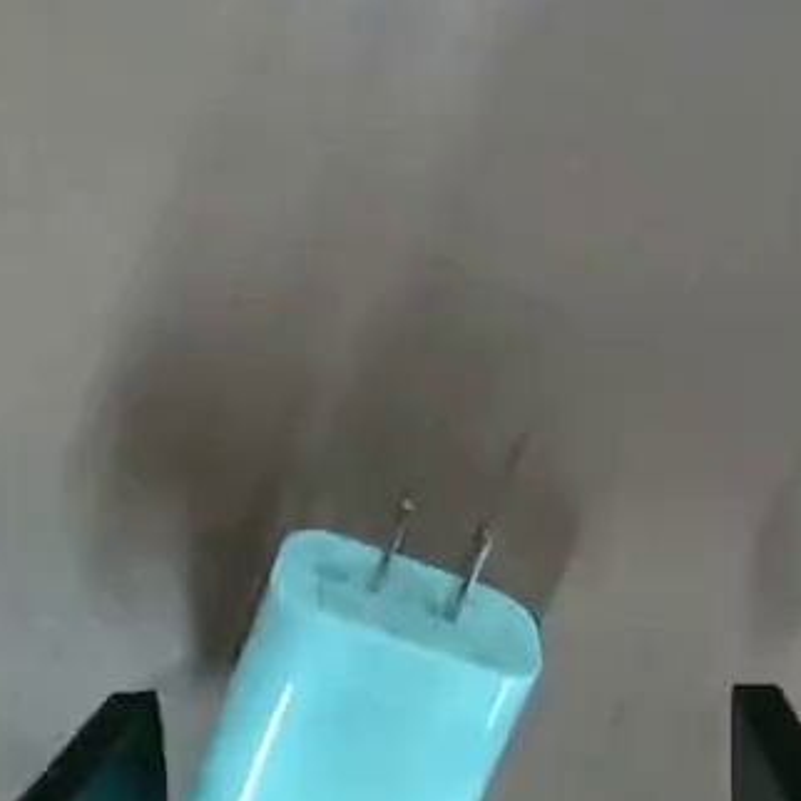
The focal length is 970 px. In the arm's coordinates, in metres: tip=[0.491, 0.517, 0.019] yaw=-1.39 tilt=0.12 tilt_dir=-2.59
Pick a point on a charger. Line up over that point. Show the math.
Charger: pixel (366, 725)
Where the gripper would land: (455, 694)
Gap right in the image ≈ -0.012 m
Gap up in the image ≈ 0.006 m (measured in the arm's xy plane; from this camera angle, the point appears below the landing spot)
Image right, in the arm's axes = (cos(yaw), sin(yaw)) = (cos(-1.39), sin(-1.39)) = (0.180, -0.984)
Image up, in the arm's axes = (-sin(yaw), cos(yaw)) = (0.984, 0.180)
Move = gap right · image right + gap up · image up = -0.012 · (0.180, -0.984) + 0.006 · (0.984, 0.180) = (0.004, 0.013) m
Target = tip + move = (0.491, 0.517) + (0.004, 0.013) = (0.495, 0.530) m
Length of the move = √(0.004² + 0.013²) = 0.014 m
Lined up already (within 0.02 m)? 0.014 < 0.02, so yes
